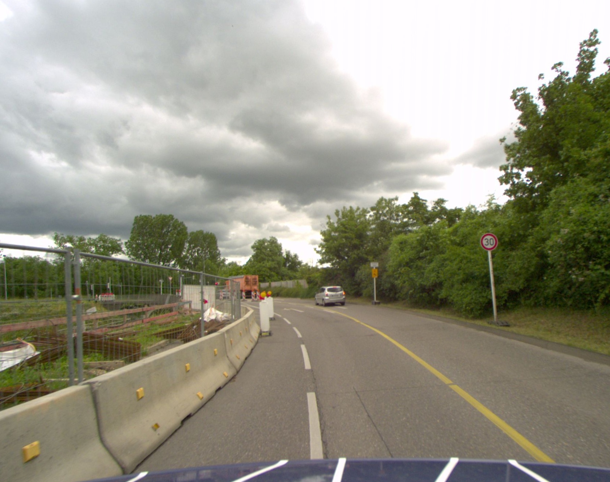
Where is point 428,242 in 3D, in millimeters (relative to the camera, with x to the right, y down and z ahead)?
(6638, 54, 17131)

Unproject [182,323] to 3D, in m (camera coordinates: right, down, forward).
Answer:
(-5.69, 3.95, 16.09)

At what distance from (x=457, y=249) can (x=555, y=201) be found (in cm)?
570

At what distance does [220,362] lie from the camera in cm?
596

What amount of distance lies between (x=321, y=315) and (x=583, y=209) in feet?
46.0

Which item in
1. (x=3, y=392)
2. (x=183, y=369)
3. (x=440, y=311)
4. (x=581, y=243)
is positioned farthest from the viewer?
(x=440, y=311)

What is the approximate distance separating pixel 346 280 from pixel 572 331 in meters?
28.4

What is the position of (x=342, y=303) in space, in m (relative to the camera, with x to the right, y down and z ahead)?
(2.90, 4.59, 23.96)

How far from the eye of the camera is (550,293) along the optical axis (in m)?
9.24

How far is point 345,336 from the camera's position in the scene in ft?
36.2

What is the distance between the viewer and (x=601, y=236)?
681cm

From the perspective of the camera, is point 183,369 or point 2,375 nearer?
point 183,369

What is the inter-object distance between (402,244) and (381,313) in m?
5.14

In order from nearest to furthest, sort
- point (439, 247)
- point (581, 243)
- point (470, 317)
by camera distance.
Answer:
1. point (581, 243)
2. point (470, 317)
3. point (439, 247)

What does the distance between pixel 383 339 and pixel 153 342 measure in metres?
7.02

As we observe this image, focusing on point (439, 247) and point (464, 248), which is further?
point (439, 247)

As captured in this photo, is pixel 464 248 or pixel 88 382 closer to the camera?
pixel 88 382

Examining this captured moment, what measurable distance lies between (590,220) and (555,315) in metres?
3.68

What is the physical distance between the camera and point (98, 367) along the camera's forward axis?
7.62 m

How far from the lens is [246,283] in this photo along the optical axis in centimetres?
5416

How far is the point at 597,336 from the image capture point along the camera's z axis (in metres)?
7.13

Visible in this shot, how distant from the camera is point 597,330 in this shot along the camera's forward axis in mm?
7352

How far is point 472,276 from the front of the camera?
12920 mm
